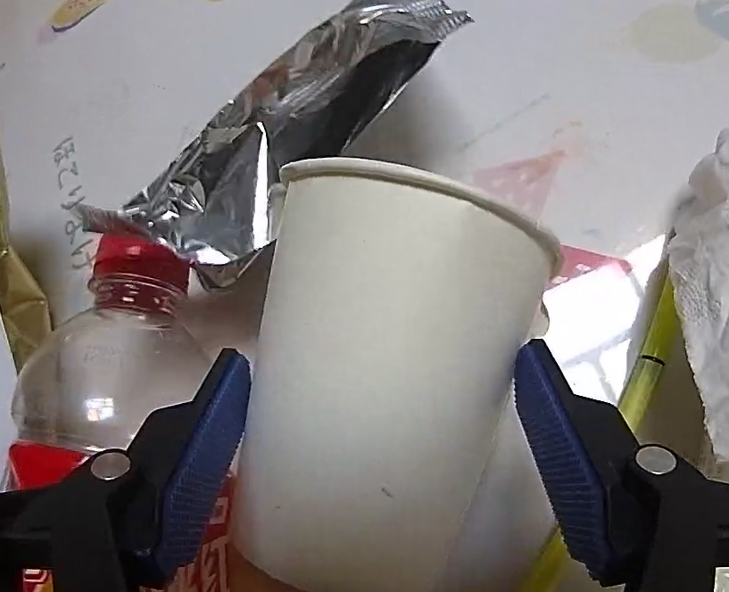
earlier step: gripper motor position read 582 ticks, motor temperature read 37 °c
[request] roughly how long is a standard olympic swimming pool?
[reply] an olympic swimming pool is 50 metres long.
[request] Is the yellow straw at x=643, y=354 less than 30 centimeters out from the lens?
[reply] Yes
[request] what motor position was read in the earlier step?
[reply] 582 ticks
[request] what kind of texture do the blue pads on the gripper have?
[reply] the blue pads have a finely ridged texture.
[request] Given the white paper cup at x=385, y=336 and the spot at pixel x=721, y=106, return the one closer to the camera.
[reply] The white paper cup at x=385, y=336
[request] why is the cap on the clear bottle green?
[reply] it isn't green, it's red
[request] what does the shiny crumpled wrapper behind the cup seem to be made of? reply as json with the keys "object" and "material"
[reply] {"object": "wrapper", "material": "foil"}
